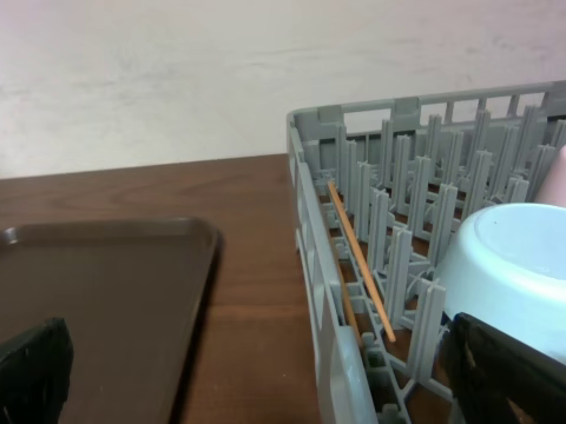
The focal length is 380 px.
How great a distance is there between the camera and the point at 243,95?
56.9 cm

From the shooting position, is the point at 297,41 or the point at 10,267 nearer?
the point at 10,267

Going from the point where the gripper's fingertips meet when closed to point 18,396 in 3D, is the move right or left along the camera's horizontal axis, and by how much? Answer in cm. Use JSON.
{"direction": "left", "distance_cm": 4.4}

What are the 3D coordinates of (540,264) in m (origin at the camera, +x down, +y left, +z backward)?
(0.028, -0.139, -0.219)

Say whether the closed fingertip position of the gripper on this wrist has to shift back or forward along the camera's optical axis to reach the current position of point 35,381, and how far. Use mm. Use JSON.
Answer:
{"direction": "back", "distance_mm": 20}

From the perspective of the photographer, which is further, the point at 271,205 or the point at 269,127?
the point at 269,127

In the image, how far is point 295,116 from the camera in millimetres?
479

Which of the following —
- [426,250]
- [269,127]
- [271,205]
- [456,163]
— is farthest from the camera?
[269,127]

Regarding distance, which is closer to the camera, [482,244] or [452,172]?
[482,244]

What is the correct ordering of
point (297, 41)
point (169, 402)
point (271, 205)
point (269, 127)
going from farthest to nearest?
point (269, 127), point (297, 41), point (271, 205), point (169, 402)

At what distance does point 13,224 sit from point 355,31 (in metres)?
0.54

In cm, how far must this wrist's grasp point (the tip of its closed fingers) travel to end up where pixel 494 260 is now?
18.2

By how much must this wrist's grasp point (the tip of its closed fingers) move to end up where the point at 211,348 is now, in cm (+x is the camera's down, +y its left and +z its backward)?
(7.4, 4.9, -20.8)

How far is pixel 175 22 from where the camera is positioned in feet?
1.69

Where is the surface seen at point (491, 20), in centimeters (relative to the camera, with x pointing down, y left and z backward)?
(-25.4, -27.4, -52.6)

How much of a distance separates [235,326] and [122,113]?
16.45 inches

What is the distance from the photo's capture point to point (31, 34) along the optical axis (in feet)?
1.69

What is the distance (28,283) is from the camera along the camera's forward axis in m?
0.38

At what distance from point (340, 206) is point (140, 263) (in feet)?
0.74

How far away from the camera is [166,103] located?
1.874 ft

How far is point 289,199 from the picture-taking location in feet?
1.63

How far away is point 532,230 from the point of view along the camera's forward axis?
0.24 m

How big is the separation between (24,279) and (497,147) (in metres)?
0.54

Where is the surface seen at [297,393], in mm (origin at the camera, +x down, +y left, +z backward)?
(126, -10, -266)

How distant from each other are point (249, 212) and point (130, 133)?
0.27 meters

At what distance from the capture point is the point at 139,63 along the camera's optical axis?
54.0 cm
